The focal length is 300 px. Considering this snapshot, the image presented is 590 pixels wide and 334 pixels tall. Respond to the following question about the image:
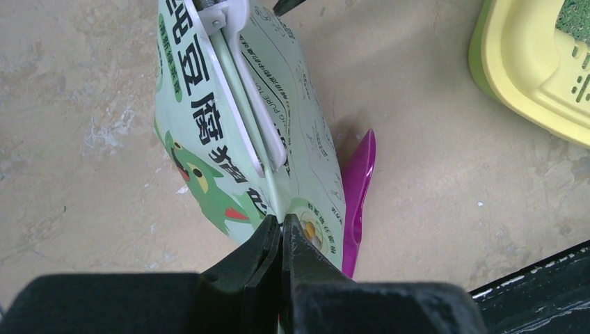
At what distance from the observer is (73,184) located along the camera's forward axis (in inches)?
13.61

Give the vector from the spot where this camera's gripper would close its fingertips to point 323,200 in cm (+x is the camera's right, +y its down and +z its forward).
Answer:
(2.3, -0.6, 4.0)

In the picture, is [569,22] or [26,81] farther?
[26,81]

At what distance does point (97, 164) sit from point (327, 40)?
0.298m

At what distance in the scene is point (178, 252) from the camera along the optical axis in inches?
14.01

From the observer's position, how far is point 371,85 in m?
0.331

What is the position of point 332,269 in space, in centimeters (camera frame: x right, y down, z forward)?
(0.8, 2.5, 7.4)

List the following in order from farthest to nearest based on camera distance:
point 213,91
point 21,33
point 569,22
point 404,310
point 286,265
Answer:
point 21,33, point 569,22, point 213,91, point 286,265, point 404,310

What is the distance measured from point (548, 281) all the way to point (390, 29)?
0.350 metres

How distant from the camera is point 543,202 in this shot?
1.138 feet

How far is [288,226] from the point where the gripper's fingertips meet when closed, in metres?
0.028

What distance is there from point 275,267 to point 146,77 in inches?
12.68

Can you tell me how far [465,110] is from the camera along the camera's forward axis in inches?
13.15

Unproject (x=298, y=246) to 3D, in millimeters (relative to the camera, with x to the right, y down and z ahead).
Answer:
(0, 25, 97)

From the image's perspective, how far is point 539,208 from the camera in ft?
1.141

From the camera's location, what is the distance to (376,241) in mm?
353

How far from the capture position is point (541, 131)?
1.105 ft

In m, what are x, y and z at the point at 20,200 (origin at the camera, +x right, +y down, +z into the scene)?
(-0.328, 0.036, 0.348)

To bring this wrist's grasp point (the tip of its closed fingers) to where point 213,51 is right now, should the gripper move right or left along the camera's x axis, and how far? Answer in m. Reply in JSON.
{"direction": "left", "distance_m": 0.026}

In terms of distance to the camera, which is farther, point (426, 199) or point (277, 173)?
point (426, 199)

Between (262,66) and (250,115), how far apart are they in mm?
52

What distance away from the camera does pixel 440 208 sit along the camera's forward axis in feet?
1.142

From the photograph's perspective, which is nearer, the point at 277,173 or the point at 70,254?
the point at 277,173

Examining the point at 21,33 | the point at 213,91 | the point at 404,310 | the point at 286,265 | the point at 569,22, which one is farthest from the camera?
the point at 21,33

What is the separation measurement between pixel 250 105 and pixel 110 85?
11.45 inches

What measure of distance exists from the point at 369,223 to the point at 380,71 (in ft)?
0.568

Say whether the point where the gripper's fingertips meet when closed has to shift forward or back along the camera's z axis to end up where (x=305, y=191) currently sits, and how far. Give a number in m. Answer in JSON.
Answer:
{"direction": "forward", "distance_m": 0.019}
